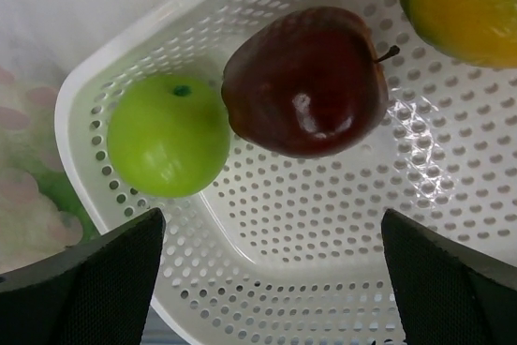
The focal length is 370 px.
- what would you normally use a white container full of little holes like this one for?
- holding or draining things
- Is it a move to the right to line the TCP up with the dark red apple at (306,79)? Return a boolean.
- true
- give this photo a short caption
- fruit in a white plastic basket
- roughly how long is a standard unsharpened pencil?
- about 19 cm
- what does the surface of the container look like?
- it's covered in rows of small round holes.
